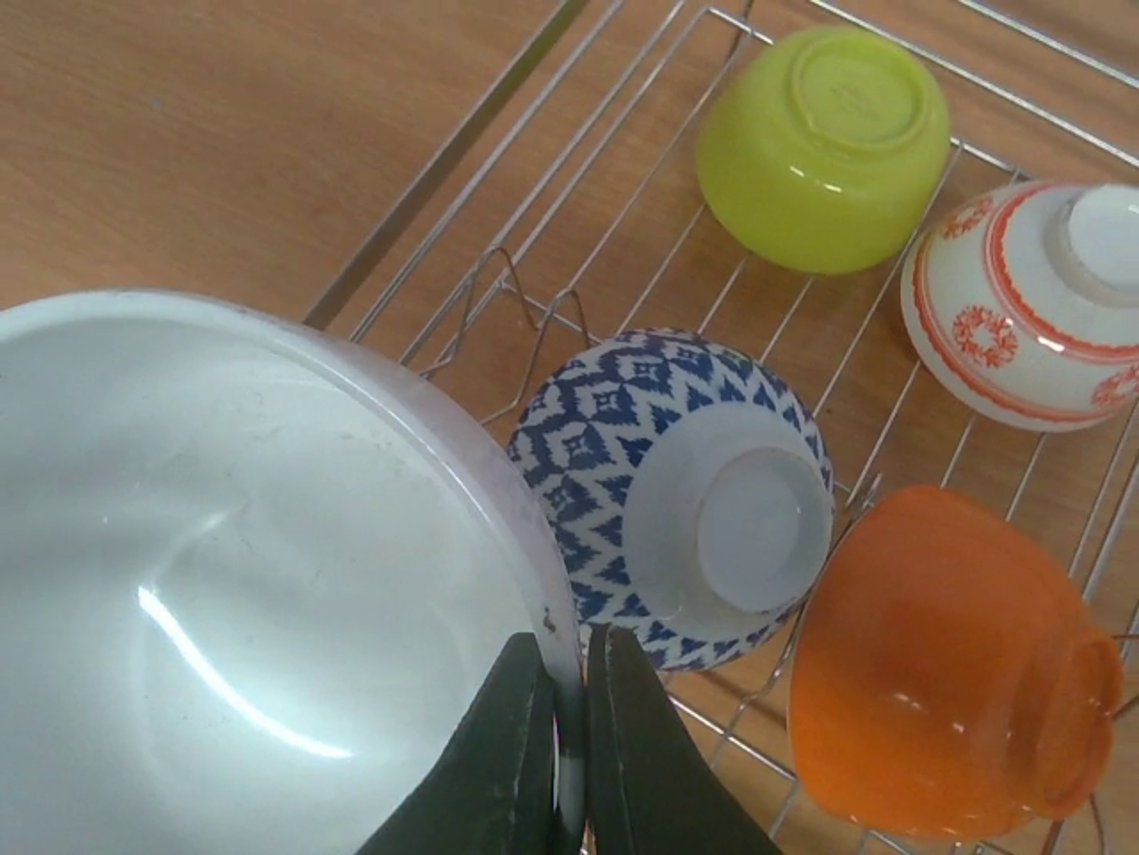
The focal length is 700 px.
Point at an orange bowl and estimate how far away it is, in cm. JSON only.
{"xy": [958, 677], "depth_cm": 19.2}
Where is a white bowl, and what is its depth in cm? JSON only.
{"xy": [1022, 284], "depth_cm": 27.0}
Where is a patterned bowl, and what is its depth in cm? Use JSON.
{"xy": [673, 462], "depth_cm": 19.1}
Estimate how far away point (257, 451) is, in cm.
12.6
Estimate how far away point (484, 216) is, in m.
0.352
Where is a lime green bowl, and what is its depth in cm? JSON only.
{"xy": [824, 143], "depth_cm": 28.4}
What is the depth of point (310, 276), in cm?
34.0
